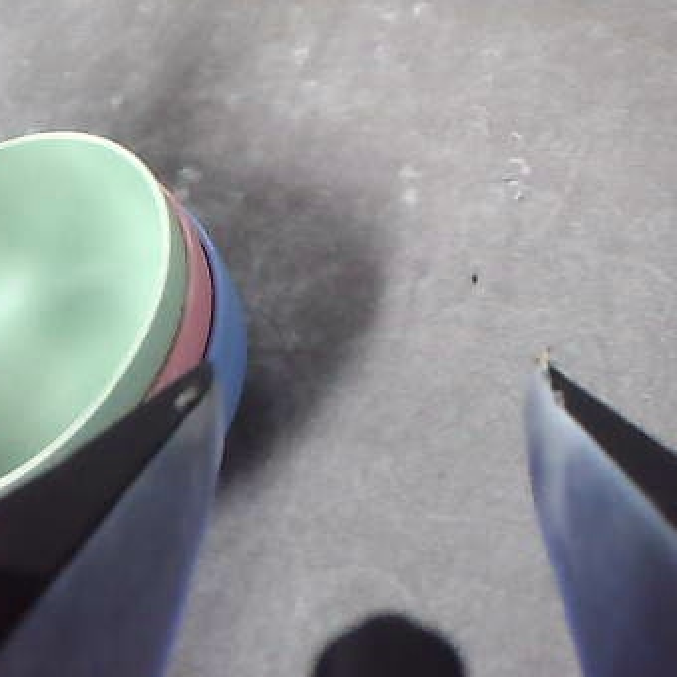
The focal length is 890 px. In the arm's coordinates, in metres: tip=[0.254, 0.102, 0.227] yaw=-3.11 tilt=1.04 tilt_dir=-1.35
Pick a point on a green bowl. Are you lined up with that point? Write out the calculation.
Green bowl: pixel (2, 319)
Going straight down, the gripper lands at: (567, 664)
Error right in the image ≈ -0.222 m
Error up in the image ≈ 0.139 m
Image right, in the arm's axes = (cos(yaw), sin(yaw)) = (cos(-3.11), sin(-3.11)) = (-1.000, -0.032)
Image up, in the arm's axes = (-sin(yaw), cos(yaw)) = (0.032, -1.000)
Move = error right * image right + error up * image up = -0.222 * (-1.000, -0.032) + 0.139 * (0.032, -1.000) = (0.226, -0.132) m
New position = tip + move = (0.254, 0.102) + (0.226, -0.132) = (0.480, -0.030) m
Length of the move = sqrt(0.226^2 + (-0.132)^2) = 0.262 m
Lined up (within 0.02 m)? 0.262 >= 0.02, so no
